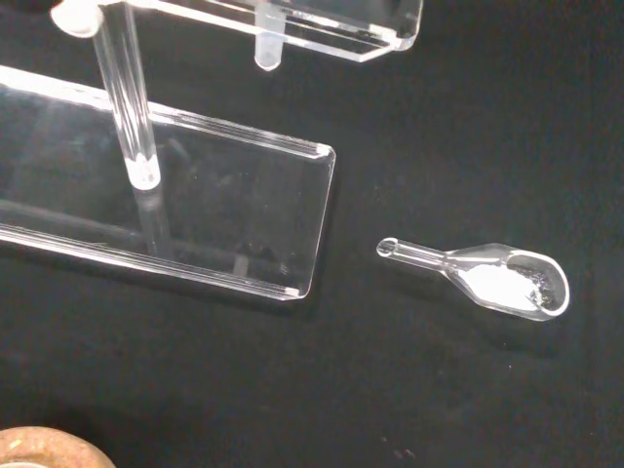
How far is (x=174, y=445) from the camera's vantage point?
0.28 m

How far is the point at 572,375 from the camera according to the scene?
0.32 metres

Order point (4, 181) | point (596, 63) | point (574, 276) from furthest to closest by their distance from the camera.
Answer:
point (596, 63)
point (574, 276)
point (4, 181)

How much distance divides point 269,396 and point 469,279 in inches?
4.91

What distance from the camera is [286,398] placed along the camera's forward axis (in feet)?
0.96

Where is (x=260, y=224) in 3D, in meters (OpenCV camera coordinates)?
(-0.030, -0.006, 0.328)

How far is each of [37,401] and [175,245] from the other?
9.7 centimetres

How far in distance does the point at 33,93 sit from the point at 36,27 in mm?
48

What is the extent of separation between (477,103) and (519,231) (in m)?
0.09

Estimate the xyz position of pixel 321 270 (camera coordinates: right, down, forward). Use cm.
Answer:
(0.4, 1.9, 32.3)

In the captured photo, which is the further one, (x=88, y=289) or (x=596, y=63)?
(x=596, y=63)

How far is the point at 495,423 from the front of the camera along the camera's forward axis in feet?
1.00

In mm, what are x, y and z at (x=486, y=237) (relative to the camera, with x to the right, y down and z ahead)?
(100, 1, 349)

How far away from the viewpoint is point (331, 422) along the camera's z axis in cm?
29.3

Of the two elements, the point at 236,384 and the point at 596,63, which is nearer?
the point at 236,384

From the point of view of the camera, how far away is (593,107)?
402mm

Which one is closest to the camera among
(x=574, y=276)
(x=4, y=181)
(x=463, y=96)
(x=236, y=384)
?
(x=236, y=384)

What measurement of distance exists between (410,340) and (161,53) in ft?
0.74

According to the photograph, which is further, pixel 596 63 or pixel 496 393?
pixel 596 63

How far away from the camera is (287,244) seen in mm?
326

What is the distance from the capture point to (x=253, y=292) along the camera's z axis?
0.31 metres

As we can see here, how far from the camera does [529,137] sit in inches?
15.09

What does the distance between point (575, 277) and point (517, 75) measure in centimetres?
14.3
